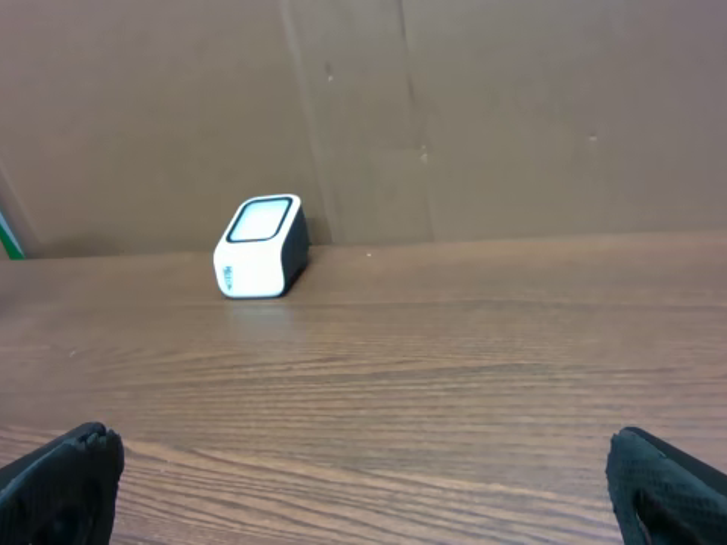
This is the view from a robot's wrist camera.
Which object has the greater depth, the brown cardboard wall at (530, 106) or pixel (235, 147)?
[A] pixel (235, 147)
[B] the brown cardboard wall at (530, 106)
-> [A]
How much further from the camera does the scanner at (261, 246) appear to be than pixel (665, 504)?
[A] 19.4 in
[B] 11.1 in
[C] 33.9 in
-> [A]
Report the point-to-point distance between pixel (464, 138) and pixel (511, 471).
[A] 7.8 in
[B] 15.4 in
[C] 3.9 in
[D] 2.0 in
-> [B]
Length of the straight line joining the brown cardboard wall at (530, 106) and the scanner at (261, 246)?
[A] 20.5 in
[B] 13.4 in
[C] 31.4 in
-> [B]
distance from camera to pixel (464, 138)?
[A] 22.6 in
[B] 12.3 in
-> [A]
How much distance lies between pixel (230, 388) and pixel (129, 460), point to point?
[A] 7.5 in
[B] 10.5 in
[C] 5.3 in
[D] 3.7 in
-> [D]
